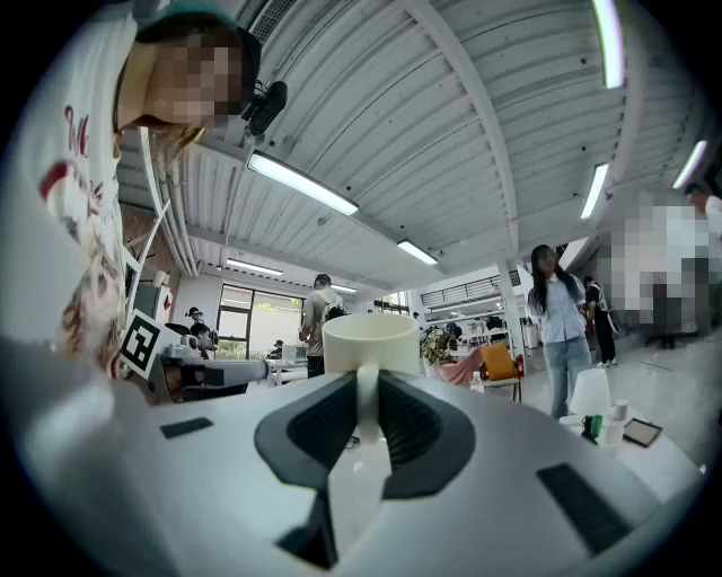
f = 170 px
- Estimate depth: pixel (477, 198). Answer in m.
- About 2.1 m
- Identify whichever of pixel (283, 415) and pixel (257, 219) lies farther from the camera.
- Pixel (257, 219)
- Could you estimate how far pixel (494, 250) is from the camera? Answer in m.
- About 3.6 m
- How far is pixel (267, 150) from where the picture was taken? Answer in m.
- About 1.4 m
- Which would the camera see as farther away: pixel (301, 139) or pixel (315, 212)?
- Pixel (315, 212)
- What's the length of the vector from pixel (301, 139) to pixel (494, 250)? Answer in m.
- About 4.5 m
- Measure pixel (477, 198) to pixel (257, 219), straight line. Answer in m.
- About 3.5 m
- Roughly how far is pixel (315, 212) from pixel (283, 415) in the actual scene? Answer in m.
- About 2.8 m
